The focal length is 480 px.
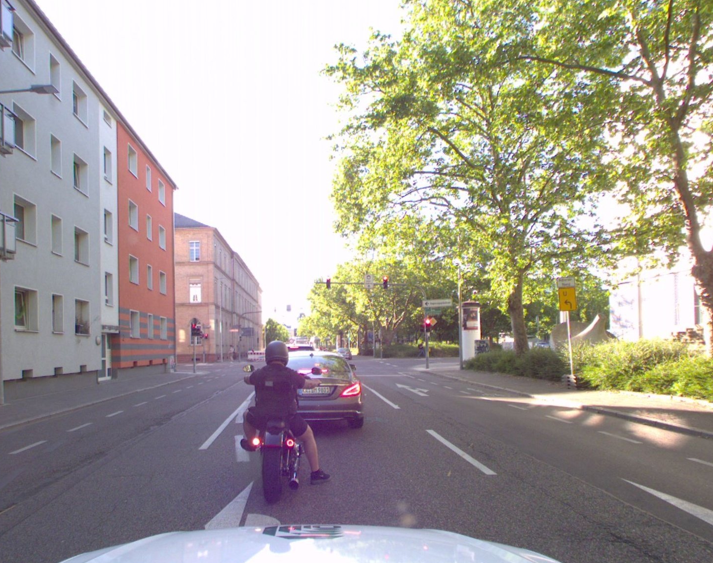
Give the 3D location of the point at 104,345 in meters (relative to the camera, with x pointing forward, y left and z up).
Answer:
(20.14, 11.42, -2.81)

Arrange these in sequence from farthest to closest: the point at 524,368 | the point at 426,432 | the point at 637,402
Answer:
the point at 524,368, the point at 637,402, the point at 426,432

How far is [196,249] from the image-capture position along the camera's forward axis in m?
48.1

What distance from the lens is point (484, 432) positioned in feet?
27.8

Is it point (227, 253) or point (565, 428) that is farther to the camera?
point (227, 253)

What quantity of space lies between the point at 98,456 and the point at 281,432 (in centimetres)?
362

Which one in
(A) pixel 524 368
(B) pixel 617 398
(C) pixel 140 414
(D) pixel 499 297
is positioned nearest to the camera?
(C) pixel 140 414

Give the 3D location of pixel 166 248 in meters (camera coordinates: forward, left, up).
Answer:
(29.21, 12.09, 2.09)

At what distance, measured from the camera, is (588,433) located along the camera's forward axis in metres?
8.54

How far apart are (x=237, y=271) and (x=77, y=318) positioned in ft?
154

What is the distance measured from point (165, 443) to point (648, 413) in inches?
379

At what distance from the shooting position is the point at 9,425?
902 centimetres

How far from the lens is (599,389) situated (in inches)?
584

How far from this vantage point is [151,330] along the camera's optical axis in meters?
25.7

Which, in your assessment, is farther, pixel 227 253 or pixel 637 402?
pixel 227 253

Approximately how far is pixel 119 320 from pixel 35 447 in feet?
49.6

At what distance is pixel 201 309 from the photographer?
47.0m

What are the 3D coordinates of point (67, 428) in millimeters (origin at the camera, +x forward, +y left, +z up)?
(8981, 6039, -2978)

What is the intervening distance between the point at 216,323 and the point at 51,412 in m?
39.1

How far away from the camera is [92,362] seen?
17.8 metres

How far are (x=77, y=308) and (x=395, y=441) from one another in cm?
1539

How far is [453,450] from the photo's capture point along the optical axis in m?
6.87

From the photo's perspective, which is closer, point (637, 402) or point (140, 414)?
point (140, 414)
